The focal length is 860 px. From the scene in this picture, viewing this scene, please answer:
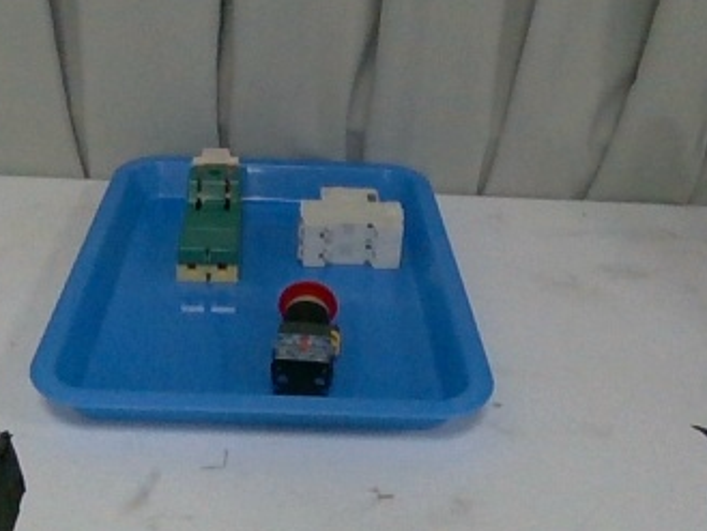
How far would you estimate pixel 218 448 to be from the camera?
0.47m

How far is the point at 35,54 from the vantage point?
0.65m

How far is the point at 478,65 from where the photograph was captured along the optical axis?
2.233ft

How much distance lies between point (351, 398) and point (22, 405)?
19.3cm

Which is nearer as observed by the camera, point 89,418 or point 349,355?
point 89,418

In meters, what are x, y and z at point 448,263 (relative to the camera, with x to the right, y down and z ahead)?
(0.064, -0.002, 0.602)

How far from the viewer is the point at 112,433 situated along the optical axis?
475mm

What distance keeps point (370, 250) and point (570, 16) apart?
233mm

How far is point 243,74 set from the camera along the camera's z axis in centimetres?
67.5

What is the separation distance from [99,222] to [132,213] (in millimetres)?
59

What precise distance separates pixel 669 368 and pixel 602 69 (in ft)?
0.82

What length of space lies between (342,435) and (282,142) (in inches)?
12.02

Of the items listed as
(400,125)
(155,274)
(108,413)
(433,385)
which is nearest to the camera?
(108,413)

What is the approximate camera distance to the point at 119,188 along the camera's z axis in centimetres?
66.3

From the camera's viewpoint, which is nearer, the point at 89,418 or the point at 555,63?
the point at 89,418

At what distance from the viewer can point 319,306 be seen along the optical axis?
1.769ft

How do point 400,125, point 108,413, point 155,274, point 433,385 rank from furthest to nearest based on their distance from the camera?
1. point 400,125
2. point 155,274
3. point 433,385
4. point 108,413

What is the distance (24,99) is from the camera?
67.3 cm

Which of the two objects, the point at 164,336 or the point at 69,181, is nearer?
the point at 164,336

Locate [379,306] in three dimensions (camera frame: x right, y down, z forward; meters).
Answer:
(0.017, 0.028, 0.604)

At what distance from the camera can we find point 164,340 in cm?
54.9

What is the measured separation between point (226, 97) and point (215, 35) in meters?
0.06

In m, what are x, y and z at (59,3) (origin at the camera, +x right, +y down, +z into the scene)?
(-0.226, -0.201, 0.639)
